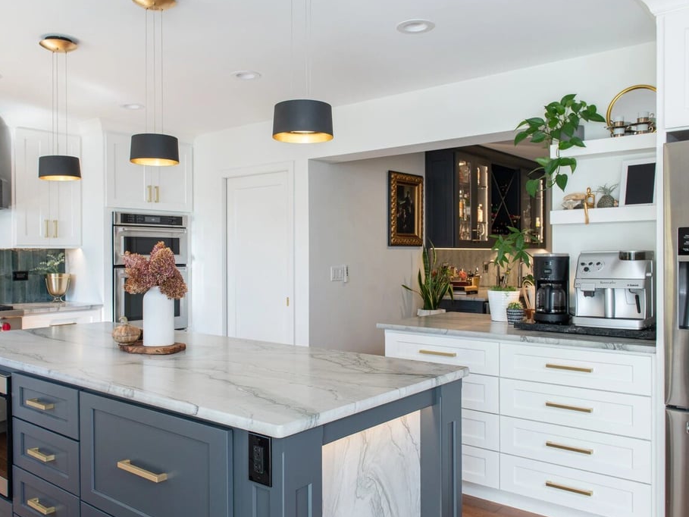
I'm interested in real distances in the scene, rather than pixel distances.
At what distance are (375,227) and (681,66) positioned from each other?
306cm

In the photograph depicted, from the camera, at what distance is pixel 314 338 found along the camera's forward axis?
4696 millimetres

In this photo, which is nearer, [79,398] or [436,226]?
[79,398]

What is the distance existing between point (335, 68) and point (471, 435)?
7.30ft

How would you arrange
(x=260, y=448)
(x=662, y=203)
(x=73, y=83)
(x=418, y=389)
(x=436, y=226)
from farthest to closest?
(x=436, y=226) → (x=73, y=83) → (x=662, y=203) → (x=418, y=389) → (x=260, y=448)

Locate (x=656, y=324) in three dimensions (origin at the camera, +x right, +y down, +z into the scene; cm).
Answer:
(148, 32, 297)

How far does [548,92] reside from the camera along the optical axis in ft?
11.7

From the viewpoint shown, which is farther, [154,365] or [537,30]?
[537,30]

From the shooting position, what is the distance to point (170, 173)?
5.30 m

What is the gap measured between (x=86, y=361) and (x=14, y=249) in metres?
3.23

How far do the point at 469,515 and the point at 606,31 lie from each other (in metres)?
2.52

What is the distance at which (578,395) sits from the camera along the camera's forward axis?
9.76 feet

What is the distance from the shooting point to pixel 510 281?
7364 millimetres

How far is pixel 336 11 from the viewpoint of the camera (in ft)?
9.06

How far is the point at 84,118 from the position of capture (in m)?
4.79

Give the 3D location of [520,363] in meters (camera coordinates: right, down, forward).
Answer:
(0.90, 0.54, 3.15)

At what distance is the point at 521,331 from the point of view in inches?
129

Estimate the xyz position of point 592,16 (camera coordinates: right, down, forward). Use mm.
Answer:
(1147, -1124, 2889)

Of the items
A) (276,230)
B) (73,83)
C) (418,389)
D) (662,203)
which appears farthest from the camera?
(276,230)

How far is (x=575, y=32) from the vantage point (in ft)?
10.1

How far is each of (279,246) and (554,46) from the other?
2512 mm

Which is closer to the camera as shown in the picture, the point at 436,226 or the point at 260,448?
the point at 260,448

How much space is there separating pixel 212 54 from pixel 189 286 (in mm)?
2683
